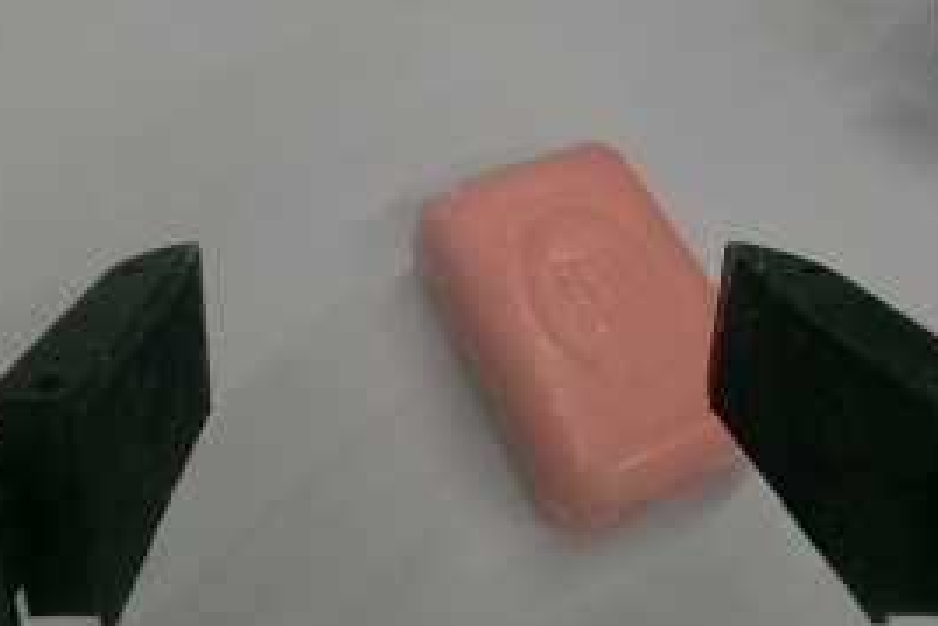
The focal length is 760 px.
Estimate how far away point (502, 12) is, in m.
0.24
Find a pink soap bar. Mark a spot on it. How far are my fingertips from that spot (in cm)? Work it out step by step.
Where the fingertips would meet: pixel (446, 299), depth ≈ 11.4 cm
Pink soap bar: pixel (568, 288), depth ≈ 15.8 cm
Forward = object depth − fingertip depth = 15.8 − 11.4 = 4.4 cm
Right of the fingertips ≈ 2.9 cm
Down from the fingertips ≈ 0.1 cm
Straight-line distance = √(forward² + right² + down²) = √(4.4² + 2.9² + 0.1²) = 5.3 cm
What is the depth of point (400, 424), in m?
0.17
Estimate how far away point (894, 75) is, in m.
0.23
